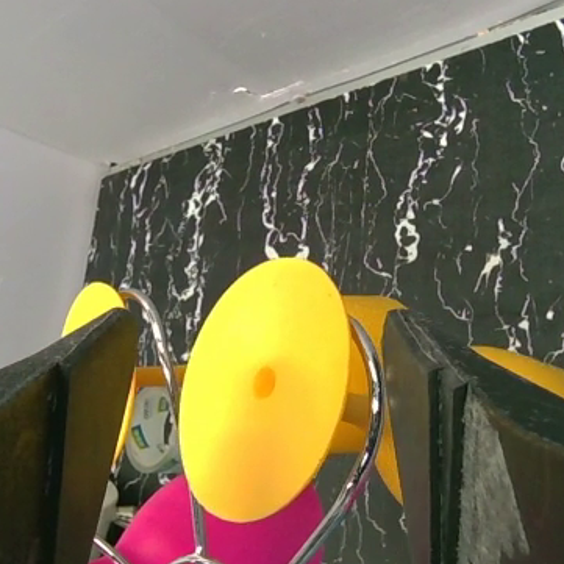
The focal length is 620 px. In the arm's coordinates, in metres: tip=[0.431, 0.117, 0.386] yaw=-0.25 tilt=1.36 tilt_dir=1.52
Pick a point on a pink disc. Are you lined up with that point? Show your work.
Pink disc: at (257, 549)
Where the gripper would land if it went straight down: (312, 335)
Gap right in the picture ≈ -0.152 m
Gap up in the picture ≈ -0.060 m
Picture right, in the arm's axes = (cos(yaw), sin(yaw)) = (cos(-0.25), sin(-0.25)) = (0.969, -0.247)
Picture up, in the arm's axes = (-sin(yaw), cos(yaw)) = (0.247, 0.969)
Move = gap right × picture right + gap up × picture up = -0.152 × (0.969, -0.247) + (-0.060) × (0.247, 0.969) = (-0.162, -0.021) m
Goal = tip + move = (0.431, 0.117) + (-0.162, -0.021) = (0.269, 0.096) m
Distance to move = √((-0.162)² + (-0.021)²) = 0.163 m
Lined up (within 0.02 m)? 0.163 ≥ 0.02, so no
